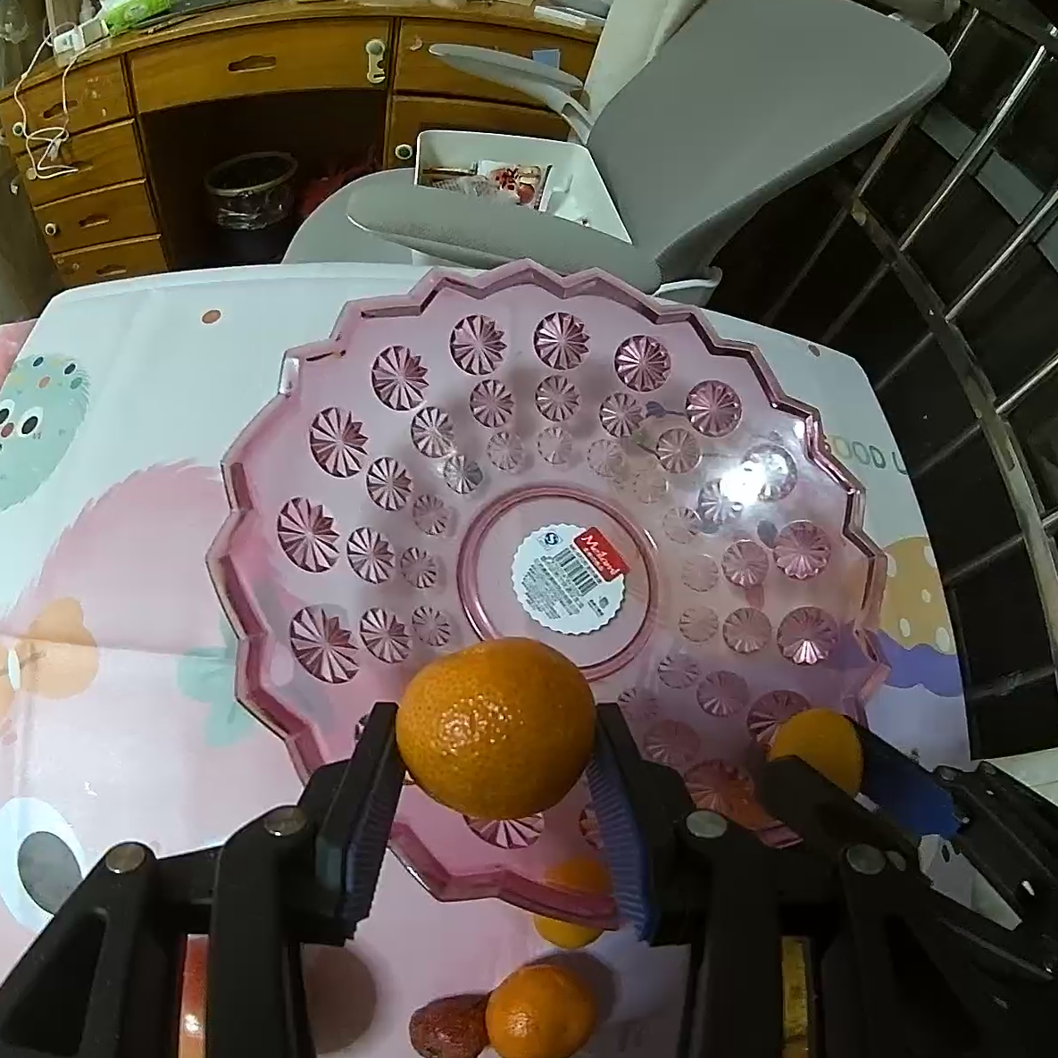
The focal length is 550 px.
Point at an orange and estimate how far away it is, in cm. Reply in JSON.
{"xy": [498, 719], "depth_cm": 9.5}
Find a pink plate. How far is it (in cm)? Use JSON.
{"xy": [518, 449], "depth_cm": 26.9}
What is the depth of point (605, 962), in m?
0.20
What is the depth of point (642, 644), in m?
0.25
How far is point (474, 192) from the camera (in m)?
0.57
